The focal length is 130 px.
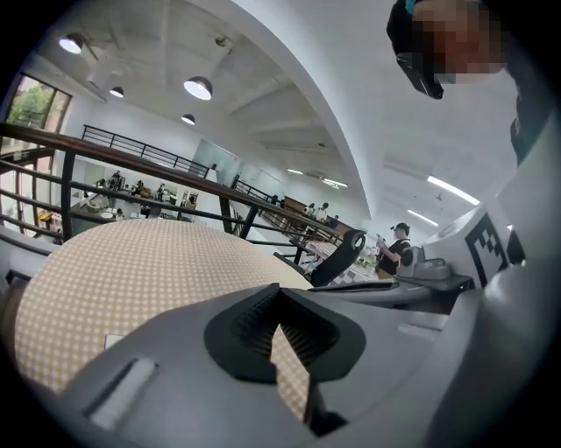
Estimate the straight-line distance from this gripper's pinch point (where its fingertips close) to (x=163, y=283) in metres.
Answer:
0.396

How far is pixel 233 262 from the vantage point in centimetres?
55.5

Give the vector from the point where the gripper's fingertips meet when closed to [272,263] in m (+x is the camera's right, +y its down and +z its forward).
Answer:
(-0.051, 0.181, 0.595)

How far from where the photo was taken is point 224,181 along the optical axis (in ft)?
24.084

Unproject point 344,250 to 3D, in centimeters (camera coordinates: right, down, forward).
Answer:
(52.6, 23.8, 99.1)

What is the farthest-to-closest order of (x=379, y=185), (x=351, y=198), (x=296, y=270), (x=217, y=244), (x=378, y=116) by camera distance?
(x=351, y=198) > (x=379, y=185) > (x=378, y=116) > (x=296, y=270) > (x=217, y=244)

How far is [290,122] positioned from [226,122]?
3.601m

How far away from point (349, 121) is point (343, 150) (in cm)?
46.2

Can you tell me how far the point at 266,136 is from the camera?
614.9 cm

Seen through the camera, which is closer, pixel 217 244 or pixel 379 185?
pixel 217 244

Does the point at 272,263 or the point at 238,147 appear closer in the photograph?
the point at 272,263

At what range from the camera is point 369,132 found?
2074 mm

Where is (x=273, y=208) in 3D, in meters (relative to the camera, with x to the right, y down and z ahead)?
(-0.068, -0.129, 1.306)

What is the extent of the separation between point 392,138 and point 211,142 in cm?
738.6

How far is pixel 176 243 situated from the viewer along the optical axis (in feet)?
1.508

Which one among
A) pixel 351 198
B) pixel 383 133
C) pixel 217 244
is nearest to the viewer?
pixel 217 244

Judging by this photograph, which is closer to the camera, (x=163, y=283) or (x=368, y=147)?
(x=163, y=283)

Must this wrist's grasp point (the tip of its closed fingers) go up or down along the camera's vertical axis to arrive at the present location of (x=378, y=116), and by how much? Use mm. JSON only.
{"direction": "up", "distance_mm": 2412}

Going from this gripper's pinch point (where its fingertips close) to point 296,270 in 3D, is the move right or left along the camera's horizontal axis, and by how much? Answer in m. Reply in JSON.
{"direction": "right", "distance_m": 0.104}

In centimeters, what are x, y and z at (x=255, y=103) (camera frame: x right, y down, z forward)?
(-90.0, -437.1, 386.5)

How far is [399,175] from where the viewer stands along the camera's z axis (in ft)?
11.446

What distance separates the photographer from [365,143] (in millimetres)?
2103

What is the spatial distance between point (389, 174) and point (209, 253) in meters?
5.681

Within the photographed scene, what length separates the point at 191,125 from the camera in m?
4.865

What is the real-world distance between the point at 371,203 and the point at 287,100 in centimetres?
442.4

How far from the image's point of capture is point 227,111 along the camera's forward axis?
502.0 cm

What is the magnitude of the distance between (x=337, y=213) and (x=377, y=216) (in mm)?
2086
